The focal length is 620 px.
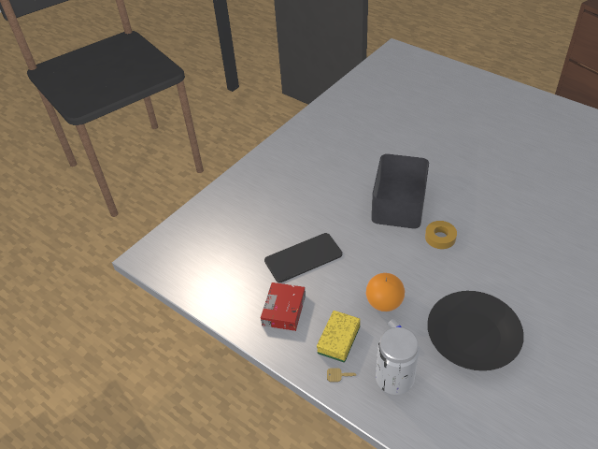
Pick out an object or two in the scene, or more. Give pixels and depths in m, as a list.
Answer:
- box [283, 306]: 1.220 m
- plate [476, 330]: 1.185 m
- key [336, 374]: 1.140 m
- bin [399, 186]: 1.476 m

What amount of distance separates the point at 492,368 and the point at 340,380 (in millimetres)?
278

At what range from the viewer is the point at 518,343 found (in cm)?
114.0

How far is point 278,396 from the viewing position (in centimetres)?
182.5

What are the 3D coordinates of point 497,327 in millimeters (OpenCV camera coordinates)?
(387, 201, 1186)

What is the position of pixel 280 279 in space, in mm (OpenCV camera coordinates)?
(-38, 114, 1295)

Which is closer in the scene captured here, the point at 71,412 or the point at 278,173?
the point at 278,173

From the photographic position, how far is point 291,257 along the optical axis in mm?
1334

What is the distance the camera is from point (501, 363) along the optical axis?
1114 millimetres

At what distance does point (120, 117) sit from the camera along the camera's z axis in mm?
2818

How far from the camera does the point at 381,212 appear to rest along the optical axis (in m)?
1.37

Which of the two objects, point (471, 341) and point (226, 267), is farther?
point (226, 267)

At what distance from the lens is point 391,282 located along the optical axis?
47.00 inches

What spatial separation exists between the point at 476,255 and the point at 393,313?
0.789 feet

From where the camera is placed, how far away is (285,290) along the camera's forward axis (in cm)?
124.7

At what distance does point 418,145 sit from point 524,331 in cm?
59.0

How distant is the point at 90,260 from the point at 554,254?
1594 millimetres
